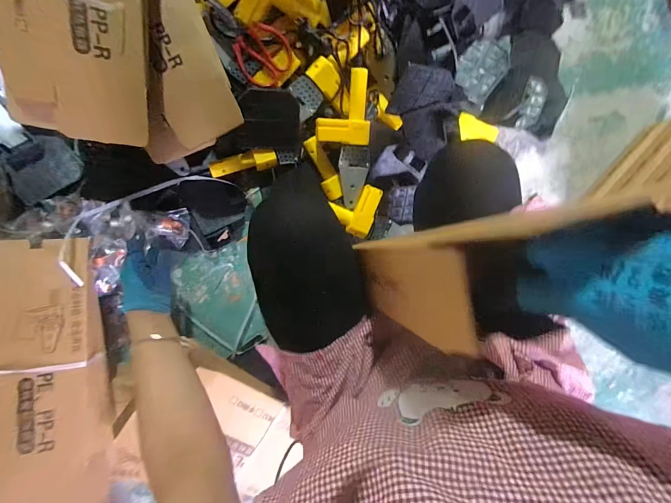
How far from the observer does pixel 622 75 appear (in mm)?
879

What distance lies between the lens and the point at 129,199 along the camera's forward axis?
0.62 m

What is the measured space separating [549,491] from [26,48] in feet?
2.53

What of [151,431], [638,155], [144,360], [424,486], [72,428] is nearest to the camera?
[424,486]

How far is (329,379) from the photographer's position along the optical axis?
0.40m

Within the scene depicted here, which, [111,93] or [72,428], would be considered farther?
[72,428]

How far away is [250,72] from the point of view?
2.150 ft

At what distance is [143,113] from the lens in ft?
1.70

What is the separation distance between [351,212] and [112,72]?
1.587ft

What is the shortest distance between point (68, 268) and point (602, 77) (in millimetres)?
1342

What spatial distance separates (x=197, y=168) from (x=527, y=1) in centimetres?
90.8

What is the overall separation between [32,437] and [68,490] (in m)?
0.17

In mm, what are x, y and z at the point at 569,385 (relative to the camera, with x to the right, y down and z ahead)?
(334, 191, 455)

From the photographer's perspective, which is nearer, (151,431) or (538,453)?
(538,453)

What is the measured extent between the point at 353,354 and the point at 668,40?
1.25 meters

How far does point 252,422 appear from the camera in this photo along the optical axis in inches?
26.05

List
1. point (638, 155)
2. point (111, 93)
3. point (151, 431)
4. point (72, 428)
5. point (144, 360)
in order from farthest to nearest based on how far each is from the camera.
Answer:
point (638, 155) > point (72, 428) > point (111, 93) > point (144, 360) > point (151, 431)

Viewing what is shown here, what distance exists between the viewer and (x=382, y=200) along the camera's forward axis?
736 millimetres

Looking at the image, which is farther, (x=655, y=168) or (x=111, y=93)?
(x=655, y=168)

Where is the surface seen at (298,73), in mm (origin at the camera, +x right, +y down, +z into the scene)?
(-81, -386, 690)

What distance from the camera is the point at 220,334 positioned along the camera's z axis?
2.471 ft

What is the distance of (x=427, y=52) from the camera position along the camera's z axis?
719 millimetres

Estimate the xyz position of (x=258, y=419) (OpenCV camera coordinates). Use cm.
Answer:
(-16.1, 35.4, 66.9)
